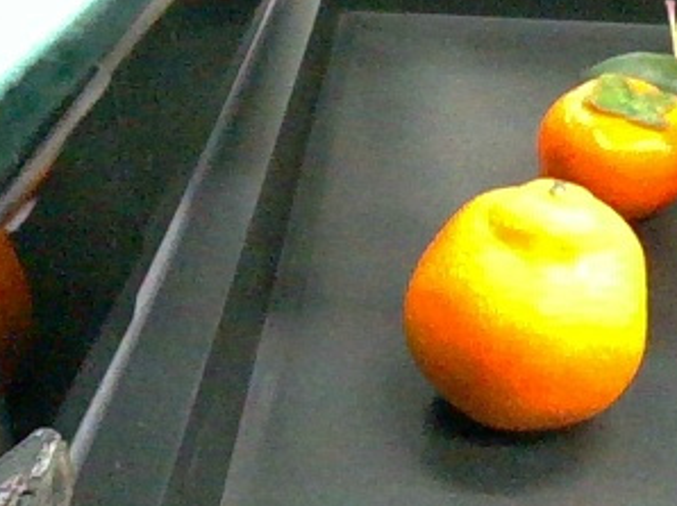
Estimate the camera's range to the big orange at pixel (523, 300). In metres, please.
0.312

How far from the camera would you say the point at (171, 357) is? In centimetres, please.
26.7

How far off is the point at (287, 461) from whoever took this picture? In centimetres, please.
33.4

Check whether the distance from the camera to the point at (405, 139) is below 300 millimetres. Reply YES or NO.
NO

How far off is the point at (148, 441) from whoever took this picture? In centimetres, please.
22.9

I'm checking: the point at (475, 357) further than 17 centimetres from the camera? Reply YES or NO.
YES

